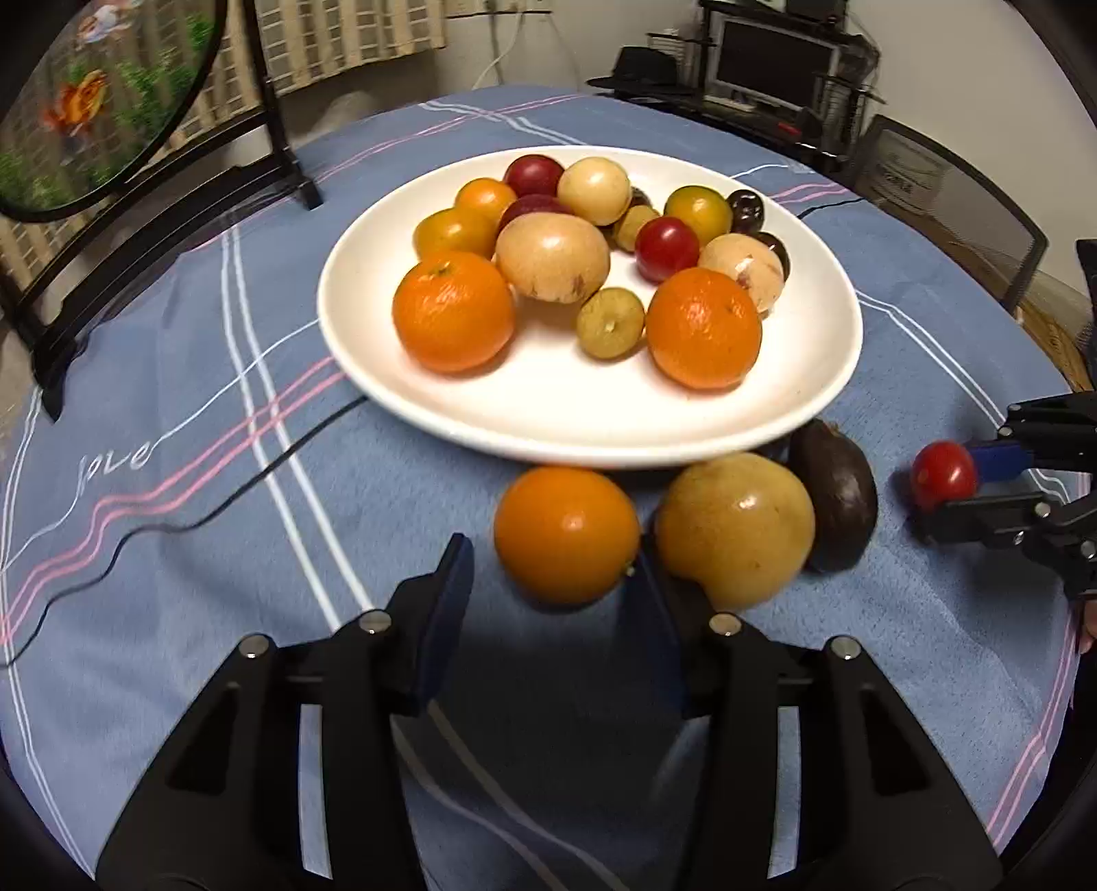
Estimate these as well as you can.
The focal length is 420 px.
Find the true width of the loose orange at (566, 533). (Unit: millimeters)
38 mm
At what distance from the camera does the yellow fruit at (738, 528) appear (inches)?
3.6 in
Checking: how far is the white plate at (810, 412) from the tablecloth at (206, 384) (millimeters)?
273 mm
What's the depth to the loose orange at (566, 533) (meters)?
0.097 m
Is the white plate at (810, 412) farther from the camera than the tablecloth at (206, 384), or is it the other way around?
the tablecloth
